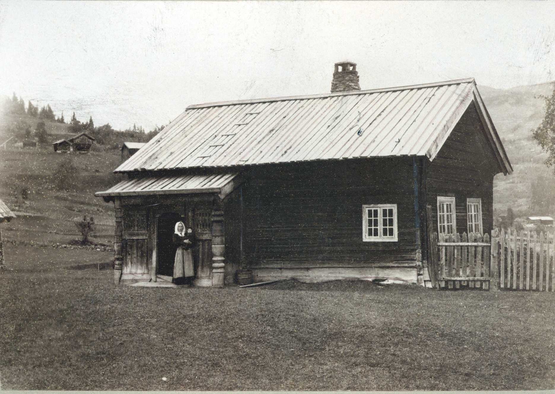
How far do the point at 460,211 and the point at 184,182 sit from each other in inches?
315

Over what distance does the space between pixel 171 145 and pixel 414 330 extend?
10582 mm

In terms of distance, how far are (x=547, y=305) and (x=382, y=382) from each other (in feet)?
15.0

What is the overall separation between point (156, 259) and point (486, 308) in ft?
29.1

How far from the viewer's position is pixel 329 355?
334 inches

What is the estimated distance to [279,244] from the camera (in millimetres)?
15281

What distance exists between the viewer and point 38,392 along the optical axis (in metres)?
8.44

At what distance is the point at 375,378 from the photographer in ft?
26.0

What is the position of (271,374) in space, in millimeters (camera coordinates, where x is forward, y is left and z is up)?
(8125, 91, -2590)

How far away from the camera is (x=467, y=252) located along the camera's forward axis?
45.4 ft

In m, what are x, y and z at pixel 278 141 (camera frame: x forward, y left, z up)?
(15.55, -0.03, 1.56)

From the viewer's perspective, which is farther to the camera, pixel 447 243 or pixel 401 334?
pixel 447 243

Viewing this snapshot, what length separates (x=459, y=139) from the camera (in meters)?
15.7

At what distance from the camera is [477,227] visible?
673 inches

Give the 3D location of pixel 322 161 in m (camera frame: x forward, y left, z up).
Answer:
(14.72, -1.19, 0.94)

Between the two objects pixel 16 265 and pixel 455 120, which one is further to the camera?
pixel 455 120

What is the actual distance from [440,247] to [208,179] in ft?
20.8

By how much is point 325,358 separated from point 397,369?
3.57 feet

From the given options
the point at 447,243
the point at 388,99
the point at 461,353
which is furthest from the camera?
the point at 388,99

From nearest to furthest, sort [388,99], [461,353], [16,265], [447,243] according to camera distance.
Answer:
[461,353] → [16,265] → [447,243] → [388,99]

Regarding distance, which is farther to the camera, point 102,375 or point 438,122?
point 438,122

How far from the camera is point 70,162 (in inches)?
536

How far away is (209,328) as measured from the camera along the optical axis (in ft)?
31.1
